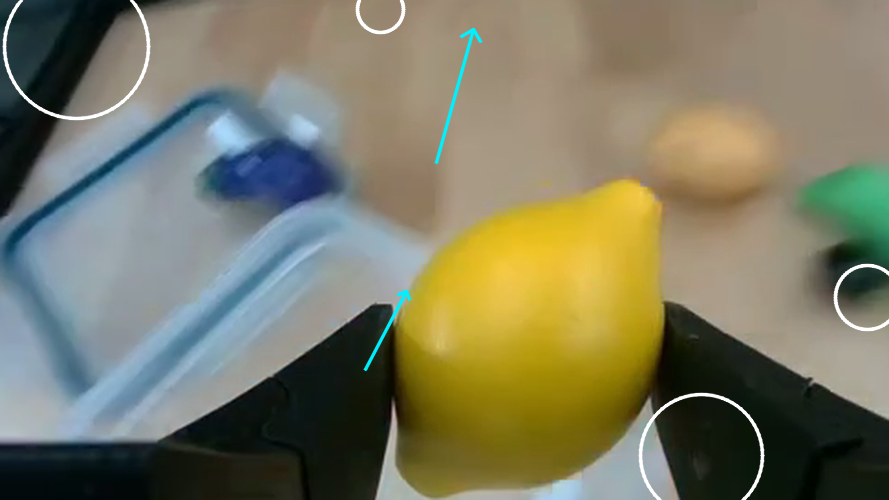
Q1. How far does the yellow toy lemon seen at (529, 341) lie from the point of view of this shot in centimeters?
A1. 8.3 cm

